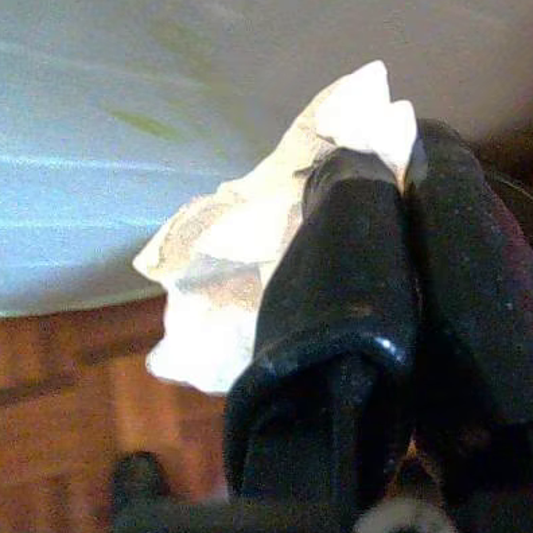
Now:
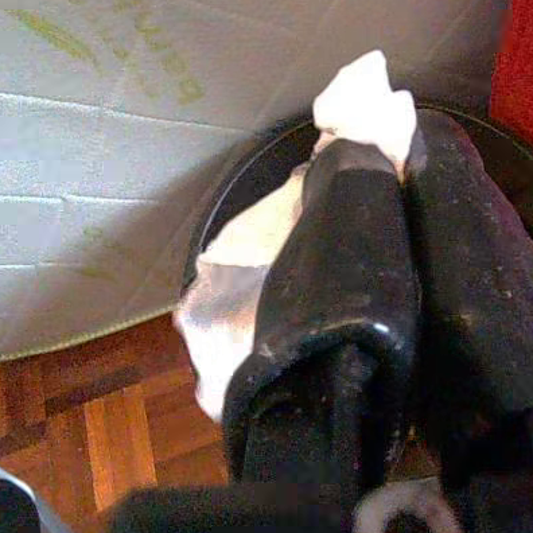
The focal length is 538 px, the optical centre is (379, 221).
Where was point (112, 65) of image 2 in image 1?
[194, 141]
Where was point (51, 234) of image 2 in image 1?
[103, 244]
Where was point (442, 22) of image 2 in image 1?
[509, 97]
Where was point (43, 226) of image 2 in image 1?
[97, 239]
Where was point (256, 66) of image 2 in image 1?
hidden
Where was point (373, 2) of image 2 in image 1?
[451, 89]
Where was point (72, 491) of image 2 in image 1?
[100, 438]
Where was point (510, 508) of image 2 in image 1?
on the gripper
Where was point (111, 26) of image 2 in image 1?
[202, 117]
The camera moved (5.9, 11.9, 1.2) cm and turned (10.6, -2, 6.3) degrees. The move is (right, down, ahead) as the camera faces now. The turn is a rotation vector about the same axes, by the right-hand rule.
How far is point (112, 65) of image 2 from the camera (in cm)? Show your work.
In image 1: (194, 141)
Lens distortion: small
With the camera's turn undone = (194, 141) rotated by (-10.6, 2, -6.3) degrees = (214, 261)
Disparity in y = 261 − 65 = 196 px
Pixels from centre = 261 − 221 = 40 px
Depth = (focal length × move down − pixels from centre × move ahead) ÷ disparity = (538 × 11.9 − 40 × 1.2) ÷ 196 = (6402.2 − 48) ÷ 196 = 6354.2 ÷ 196 = 32.4 cm
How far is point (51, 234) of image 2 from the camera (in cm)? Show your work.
In image 1: (103, 244)
Lens distortion: small
With the camera's turn undone = (103, 244) rotated by (-10.6, 2, -6.3) degrees = (128, 374)
Disparity in y = 374 − 234 = 140 px
Pixels from centre = 374 − 221 = 153 px
Depth = (focal length × move down − pixels from centre × move ahead) ÷ disparity = (538 × 11.9 − 153 × 1.2) ÷ 140 = (6402.2 − 183.6) ÷ 140 = 6218.6 ÷ 140 = 44.4 cm
